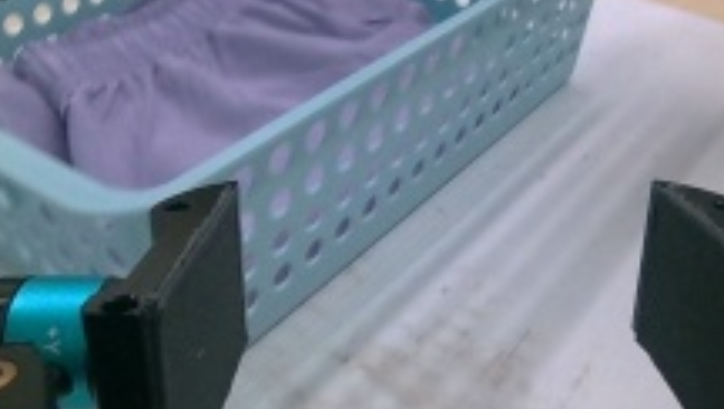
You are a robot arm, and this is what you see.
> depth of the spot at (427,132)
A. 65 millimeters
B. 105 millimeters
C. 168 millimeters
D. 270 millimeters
D. 270 millimeters
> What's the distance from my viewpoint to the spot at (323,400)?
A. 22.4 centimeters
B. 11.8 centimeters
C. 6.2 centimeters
A. 22.4 centimeters
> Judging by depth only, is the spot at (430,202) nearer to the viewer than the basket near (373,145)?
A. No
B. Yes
A. No
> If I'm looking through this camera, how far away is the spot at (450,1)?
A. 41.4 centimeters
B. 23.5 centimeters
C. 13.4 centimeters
A. 41.4 centimeters
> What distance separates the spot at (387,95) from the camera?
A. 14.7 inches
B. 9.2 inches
B. 9.2 inches
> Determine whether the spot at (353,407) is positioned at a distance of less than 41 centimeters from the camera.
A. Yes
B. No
A. Yes
